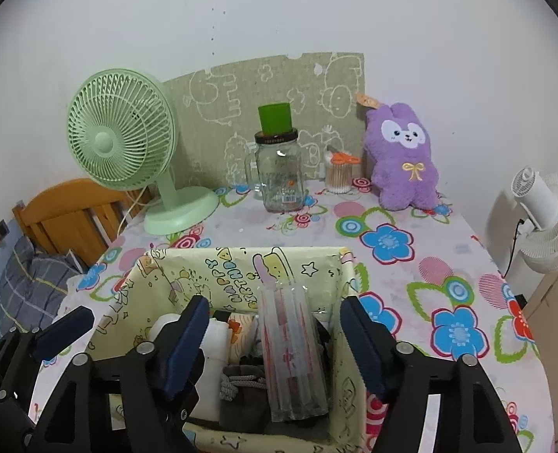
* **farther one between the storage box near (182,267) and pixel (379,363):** storage box near (182,267)
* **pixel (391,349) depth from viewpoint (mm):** 71
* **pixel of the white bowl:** not visible
